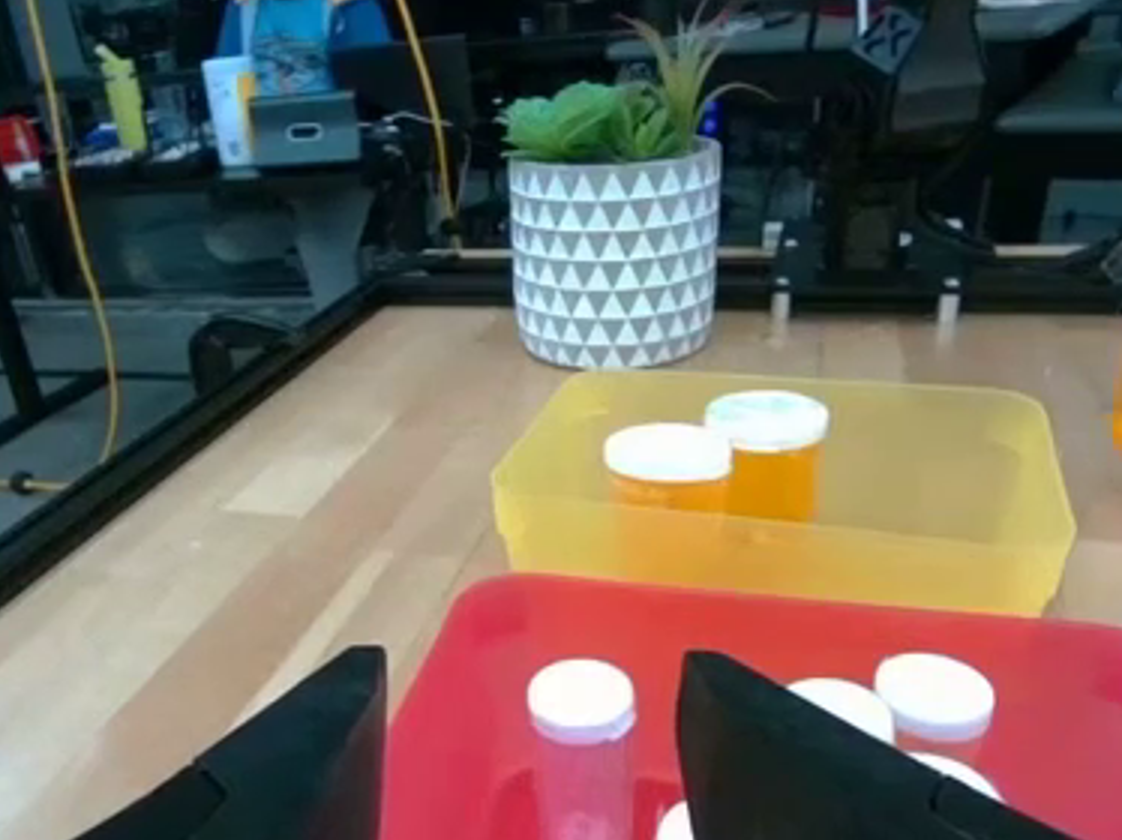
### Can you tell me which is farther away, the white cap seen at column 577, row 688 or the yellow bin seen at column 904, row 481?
the yellow bin

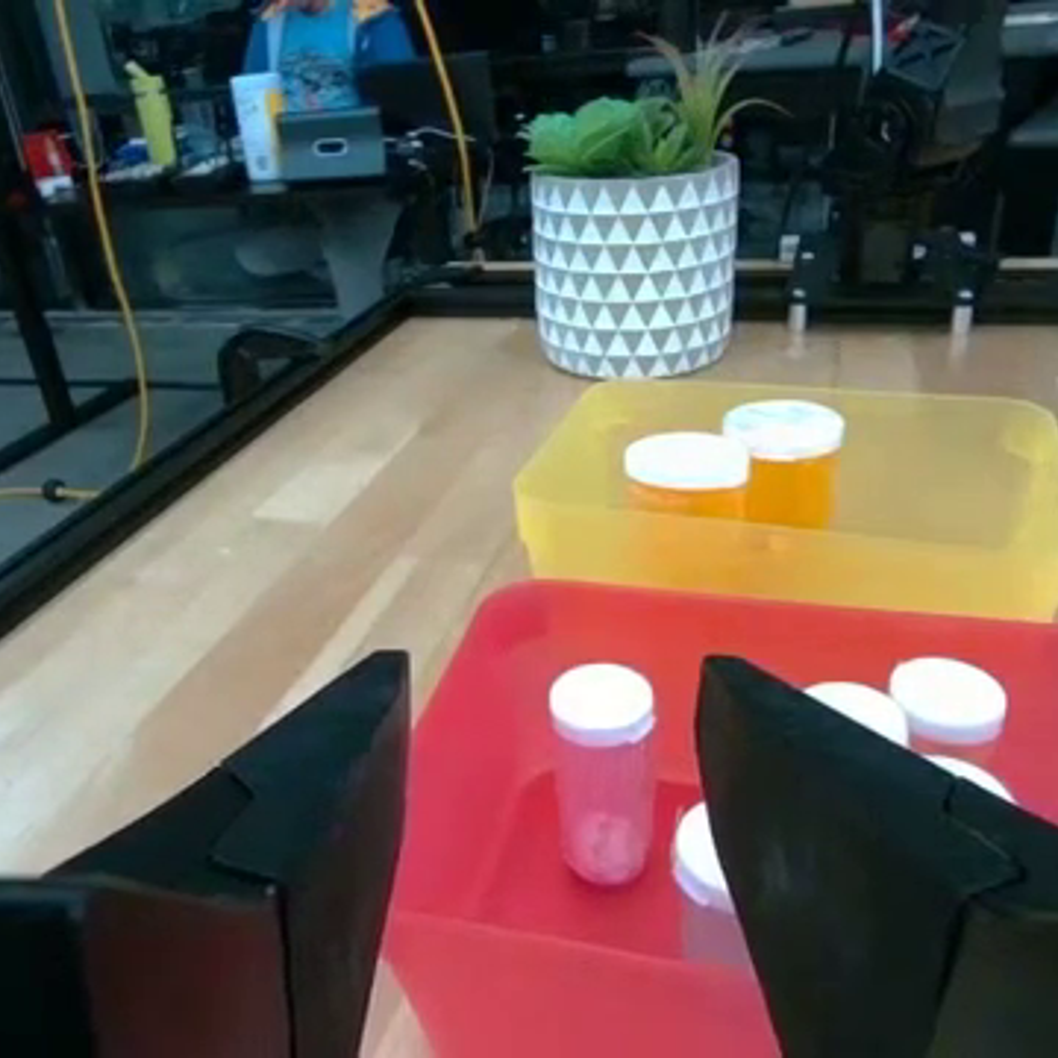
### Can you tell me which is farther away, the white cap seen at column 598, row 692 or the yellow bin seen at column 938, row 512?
the yellow bin

